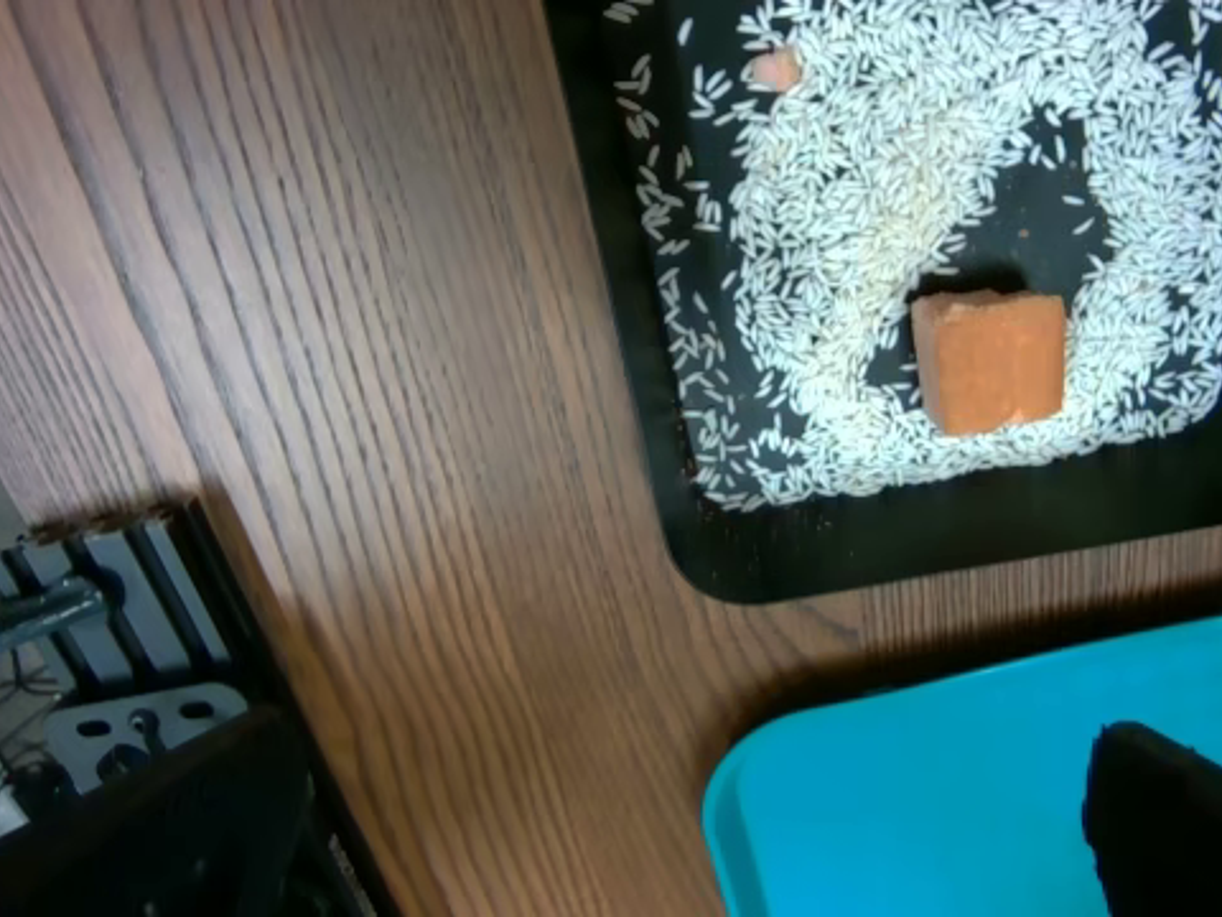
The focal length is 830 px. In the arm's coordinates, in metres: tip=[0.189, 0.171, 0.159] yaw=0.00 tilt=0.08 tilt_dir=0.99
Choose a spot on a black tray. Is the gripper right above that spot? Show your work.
Black tray: at (1213, 475)
Where the gripper would land: (673, 364)
Error right in the image ≈ 0.173 m
Error up in the image ≈ -0.034 m
Image right, in the arm's axes = (cos(yaw), sin(yaw)) = (cos(0.00), sin(0.00)) = (1.000, 0.000)
Image up, in the arm's axes = (-sin(yaw), cos(yaw)) = (0.000, 1.000)
Move = error right * image right + error up * image up = 0.173 * (1.000, 0.000) + (-0.034) * (0.000, 1.000) = (0.173, -0.034) m
Goal = tip + move = (0.189, 0.171) + (0.173, -0.034) = (0.362, 0.137) m
Distance to move = sqrt(0.173^2 + (-0.034)^2) = 0.176 m
Lined up (within 0.02 m)? 0.176 >= 0.02, so no
